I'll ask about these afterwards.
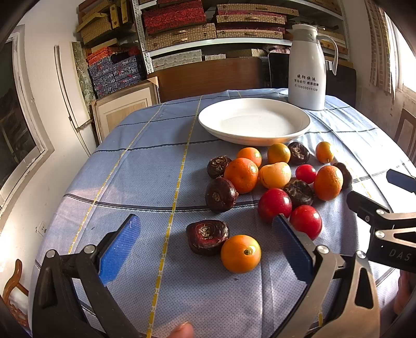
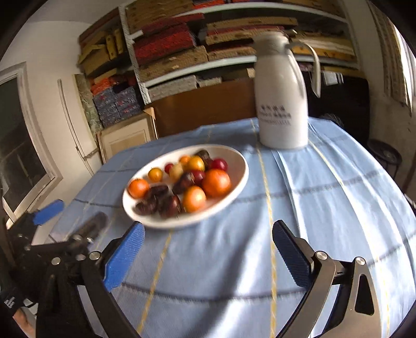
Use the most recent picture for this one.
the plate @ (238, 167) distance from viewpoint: 31.7 cm.
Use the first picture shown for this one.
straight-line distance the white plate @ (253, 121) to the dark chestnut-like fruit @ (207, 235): 30.6 cm.
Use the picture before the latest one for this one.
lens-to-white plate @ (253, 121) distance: 36.4 cm.
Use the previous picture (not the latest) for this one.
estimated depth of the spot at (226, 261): 12.2 cm.
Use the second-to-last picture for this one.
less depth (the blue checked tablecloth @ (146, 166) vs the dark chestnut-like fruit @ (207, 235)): The dark chestnut-like fruit.
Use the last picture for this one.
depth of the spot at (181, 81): 105.7 cm.
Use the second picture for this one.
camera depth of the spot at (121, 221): 29.0 cm.
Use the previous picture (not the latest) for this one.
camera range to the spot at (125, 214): 20.7 cm.
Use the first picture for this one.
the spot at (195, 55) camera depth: 100.7 cm.
